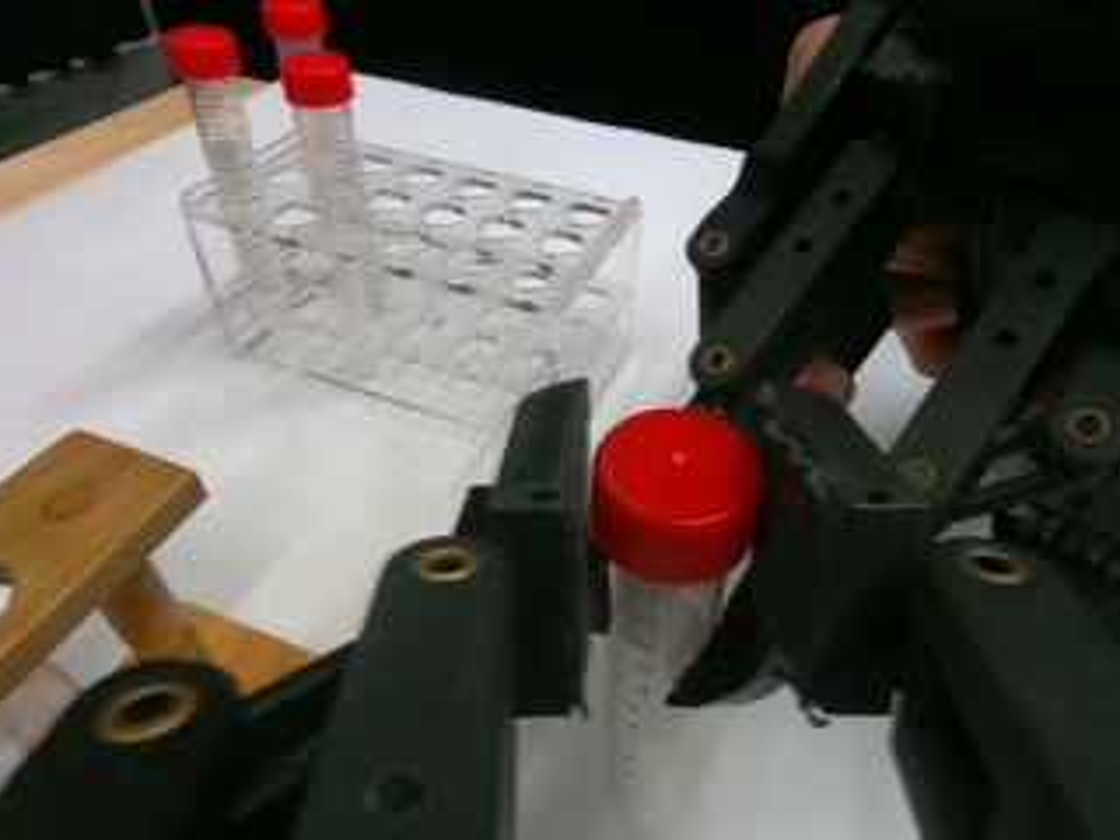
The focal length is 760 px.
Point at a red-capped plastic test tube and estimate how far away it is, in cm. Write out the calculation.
Position in the image: (316, 71)
Endpoints: (313, 55), (367, 326)
Size in the image = sqrt((367 - 313)**2 + (326 - 55)**2) = 276 px
Physical size ~ 9.1 cm
Depth = focal length * physical size / size in the image = 760 * 9.1 / 276 = 25.1 cm
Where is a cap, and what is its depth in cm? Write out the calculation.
Position in the image: (677, 470)
Endpoints: (677, 411), (677, 582)
Size in the image = 582 - 411 = 171 px
Physical size ~ 2.2 cm
Depth = focal length * physical size / size in the image = 760 * 2.2 / 171 = 9.8 cm
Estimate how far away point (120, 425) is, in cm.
29.3
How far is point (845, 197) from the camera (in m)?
0.131
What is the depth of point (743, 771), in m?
0.208
